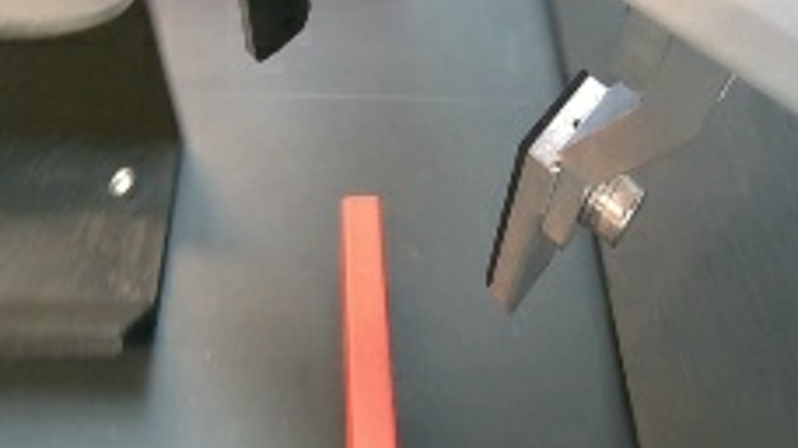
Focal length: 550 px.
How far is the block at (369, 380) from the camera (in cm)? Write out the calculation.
True span: about 1.5 cm
Edges: (348, 381), (390, 380)
Apparent span = sqrt((390 - 348)^2 + (381 - 380)^2) = 42 px
Depth = focal length * true span / apparent span = 550 * 1.5 / 42 = 19.6 cm
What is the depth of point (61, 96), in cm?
25.5
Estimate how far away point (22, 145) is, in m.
0.270
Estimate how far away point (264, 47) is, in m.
0.168
